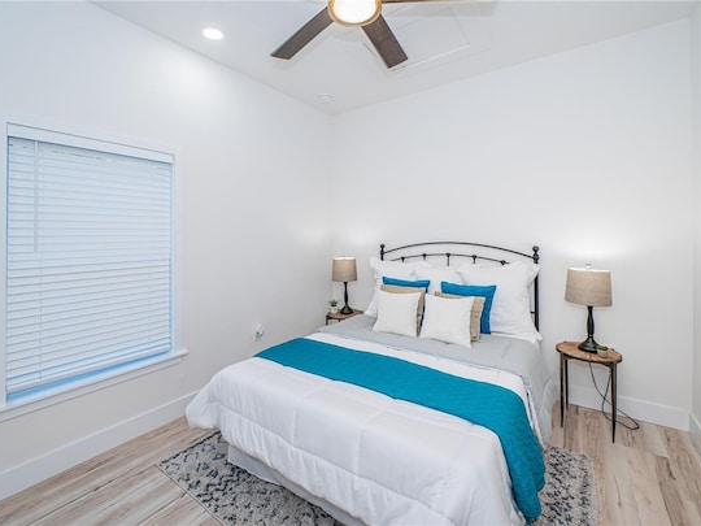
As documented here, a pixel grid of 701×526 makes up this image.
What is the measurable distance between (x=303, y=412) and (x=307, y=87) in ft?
10.0

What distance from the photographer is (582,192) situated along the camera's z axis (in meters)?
2.81

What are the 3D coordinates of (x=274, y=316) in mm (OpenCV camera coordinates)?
(-791, 553, 3540)

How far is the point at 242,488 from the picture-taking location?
1957 millimetres

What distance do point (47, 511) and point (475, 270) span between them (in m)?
3.18

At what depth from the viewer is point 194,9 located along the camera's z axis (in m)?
2.27

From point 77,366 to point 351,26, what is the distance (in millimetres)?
2630

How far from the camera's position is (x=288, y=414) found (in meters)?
1.70

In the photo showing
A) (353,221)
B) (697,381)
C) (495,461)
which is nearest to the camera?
(495,461)

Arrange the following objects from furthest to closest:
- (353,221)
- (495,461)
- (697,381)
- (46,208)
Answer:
1. (353,221)
2. (697,381)
3. (46,208)
4. (495,461)

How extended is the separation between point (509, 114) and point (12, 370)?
4.05m

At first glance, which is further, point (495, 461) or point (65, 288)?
point (65, 288)

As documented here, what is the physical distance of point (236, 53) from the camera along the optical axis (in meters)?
2.79

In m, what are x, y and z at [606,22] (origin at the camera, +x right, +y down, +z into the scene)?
(1.81, -1.70, 2.45)

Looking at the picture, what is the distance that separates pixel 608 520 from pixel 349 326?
1912 mm

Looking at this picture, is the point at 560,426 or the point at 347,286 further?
the point at 347,286

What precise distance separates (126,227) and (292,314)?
6.06 feet

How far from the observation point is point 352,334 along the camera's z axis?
268cm

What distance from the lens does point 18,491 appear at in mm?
1934

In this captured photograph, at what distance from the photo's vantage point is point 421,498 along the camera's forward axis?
4.20 feet

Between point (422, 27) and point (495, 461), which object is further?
point (422, 27)

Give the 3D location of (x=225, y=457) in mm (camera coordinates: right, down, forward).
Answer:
(-823, 1277, 2231)

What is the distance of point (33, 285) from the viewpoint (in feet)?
6.55
